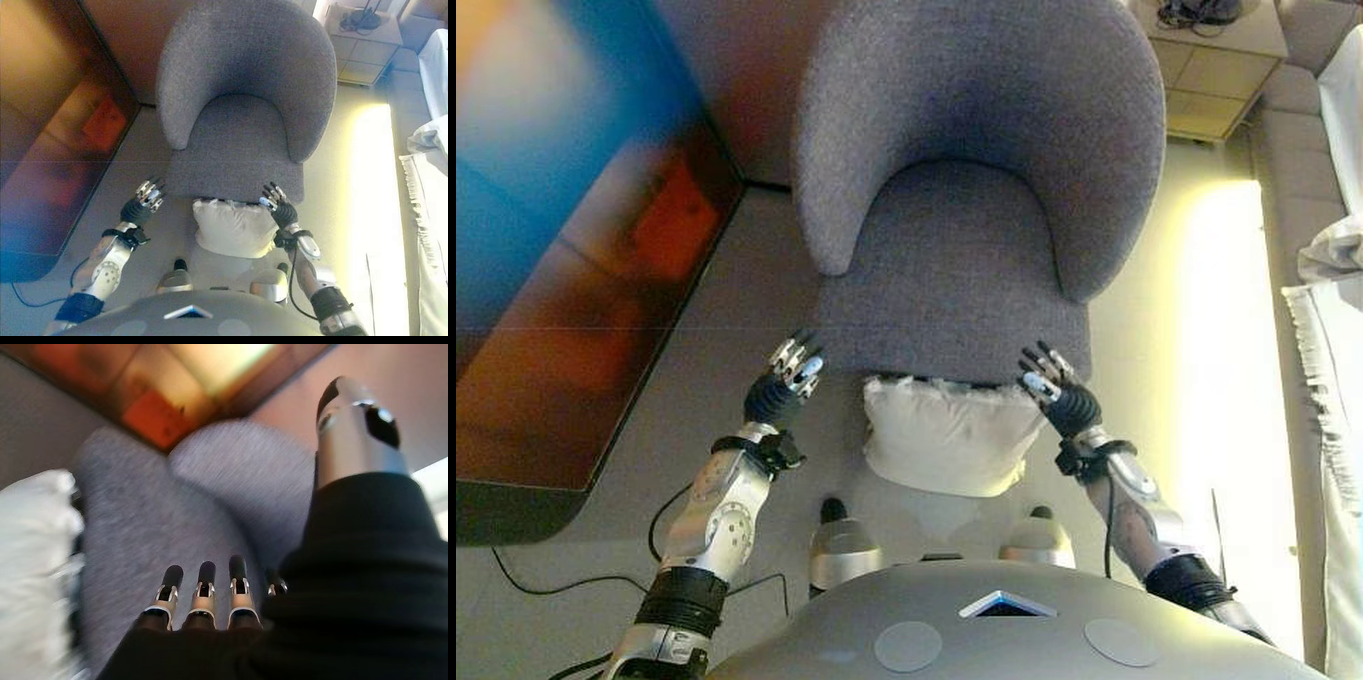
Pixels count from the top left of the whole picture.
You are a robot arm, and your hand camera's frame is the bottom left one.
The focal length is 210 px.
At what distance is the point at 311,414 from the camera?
0.93 metres

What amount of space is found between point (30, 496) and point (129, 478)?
0.512 ft

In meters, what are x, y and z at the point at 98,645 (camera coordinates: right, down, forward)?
(-0.168, 0.174, 0.291)

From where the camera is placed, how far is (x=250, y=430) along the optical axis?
56.2cm

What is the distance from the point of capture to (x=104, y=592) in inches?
12.51

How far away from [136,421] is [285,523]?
0.86 meters

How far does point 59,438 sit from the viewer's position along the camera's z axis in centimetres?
74.4

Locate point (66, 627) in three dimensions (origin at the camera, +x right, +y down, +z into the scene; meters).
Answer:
(-0.214, 0.152, 0.294)

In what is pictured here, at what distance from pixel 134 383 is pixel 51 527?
0.83 m

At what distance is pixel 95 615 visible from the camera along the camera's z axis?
1.002ft

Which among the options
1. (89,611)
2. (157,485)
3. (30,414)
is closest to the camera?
(89,611)

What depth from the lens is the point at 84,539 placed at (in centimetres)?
35.3

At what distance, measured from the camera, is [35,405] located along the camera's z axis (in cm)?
71.9

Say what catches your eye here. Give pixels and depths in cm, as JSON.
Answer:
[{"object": "cushion", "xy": [31, 547], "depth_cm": 29.6}]

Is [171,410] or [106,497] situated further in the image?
[171,410]

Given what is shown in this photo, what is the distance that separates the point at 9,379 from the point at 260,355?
3.041 feet

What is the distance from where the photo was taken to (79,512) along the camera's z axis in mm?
365

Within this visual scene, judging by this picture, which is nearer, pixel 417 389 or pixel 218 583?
pixel 218 583
